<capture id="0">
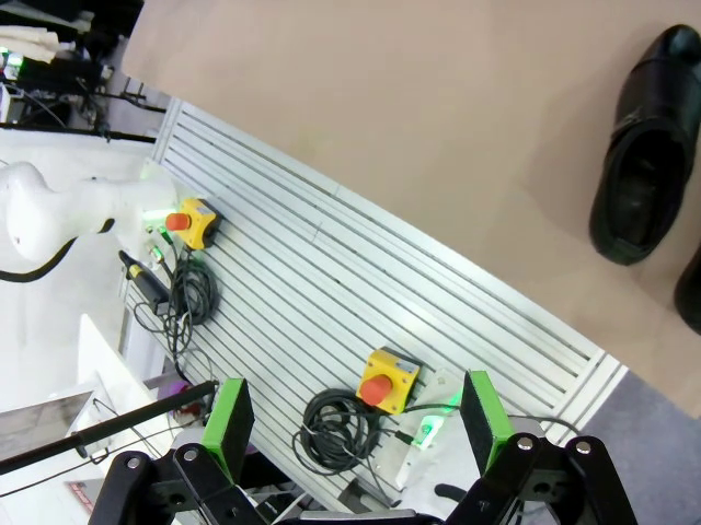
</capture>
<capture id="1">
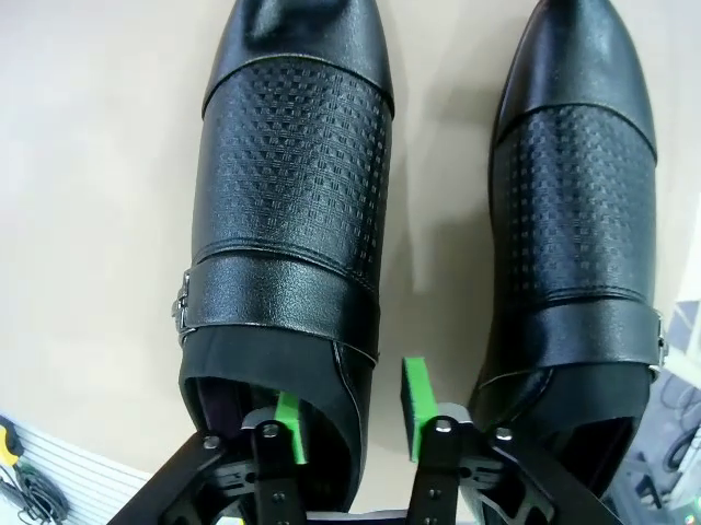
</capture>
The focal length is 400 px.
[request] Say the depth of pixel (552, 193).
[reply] Approximately 5.1in.
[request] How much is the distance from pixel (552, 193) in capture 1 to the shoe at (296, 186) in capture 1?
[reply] Approximately 3.6in.
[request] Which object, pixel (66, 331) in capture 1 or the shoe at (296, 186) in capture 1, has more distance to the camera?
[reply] Pixel (66, 331) in capture 1.
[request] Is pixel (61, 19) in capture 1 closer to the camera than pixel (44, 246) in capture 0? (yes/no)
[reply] Yes.
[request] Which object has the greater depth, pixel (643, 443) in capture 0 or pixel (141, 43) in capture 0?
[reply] Pixel (643, 443) in capture 0.
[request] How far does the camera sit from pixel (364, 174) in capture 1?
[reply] Approximately 5.3in.
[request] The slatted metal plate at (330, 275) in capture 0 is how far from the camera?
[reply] Approximately 26.3in.
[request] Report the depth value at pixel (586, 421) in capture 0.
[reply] Approximately 19.1in.
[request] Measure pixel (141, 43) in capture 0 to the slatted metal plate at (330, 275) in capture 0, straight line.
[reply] Approximately 25.6in.
